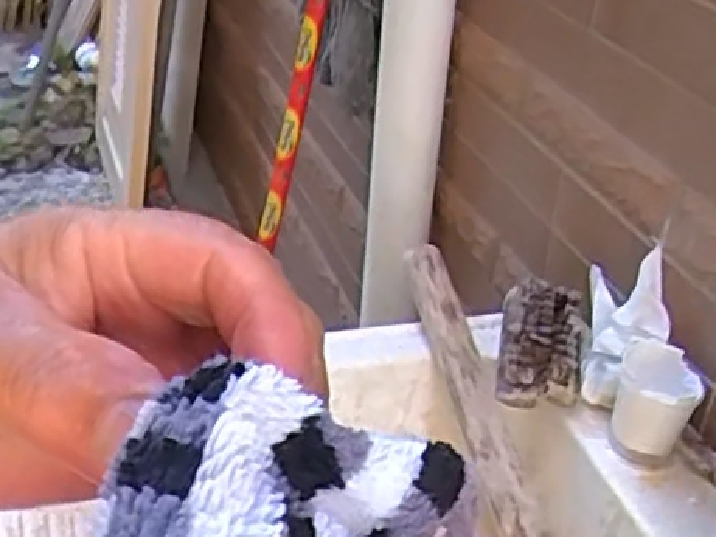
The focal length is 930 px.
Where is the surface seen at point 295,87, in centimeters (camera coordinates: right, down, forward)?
(-8.1, -23.8, 122.5)

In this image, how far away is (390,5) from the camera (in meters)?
1.06

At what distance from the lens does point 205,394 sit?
148 millimetres

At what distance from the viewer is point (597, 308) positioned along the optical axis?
0.75m

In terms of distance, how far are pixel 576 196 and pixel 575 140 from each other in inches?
2.13

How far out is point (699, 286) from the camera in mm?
673

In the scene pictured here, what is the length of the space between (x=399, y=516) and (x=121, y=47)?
2.37 meters

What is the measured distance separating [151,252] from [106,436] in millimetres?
41

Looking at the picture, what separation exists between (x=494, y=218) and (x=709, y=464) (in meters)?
0.39

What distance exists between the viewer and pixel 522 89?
877 mm

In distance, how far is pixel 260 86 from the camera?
1969 millimetres

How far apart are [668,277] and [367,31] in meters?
0.55

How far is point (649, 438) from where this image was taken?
0.65 m

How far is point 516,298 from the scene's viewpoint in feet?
2.57

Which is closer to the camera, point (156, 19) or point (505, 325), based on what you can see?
point (505, 325)

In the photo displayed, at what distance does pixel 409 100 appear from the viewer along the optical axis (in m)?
1.11

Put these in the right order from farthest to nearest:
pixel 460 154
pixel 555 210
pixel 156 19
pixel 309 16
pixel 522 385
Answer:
1. pixel 156 19
2. pixel 309 16
3. pixel 460 154
4. pixel 555 210
5. pixel 522 385

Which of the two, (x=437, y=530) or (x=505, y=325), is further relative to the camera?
(x=505, y=325)

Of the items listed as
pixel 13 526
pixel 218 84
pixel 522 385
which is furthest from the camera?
pixel 218 84

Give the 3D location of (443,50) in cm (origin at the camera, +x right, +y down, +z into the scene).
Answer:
(9.5, -24.2, 102.5)

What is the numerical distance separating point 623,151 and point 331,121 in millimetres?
764

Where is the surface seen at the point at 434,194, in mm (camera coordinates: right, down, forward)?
(92, -89, 1116)
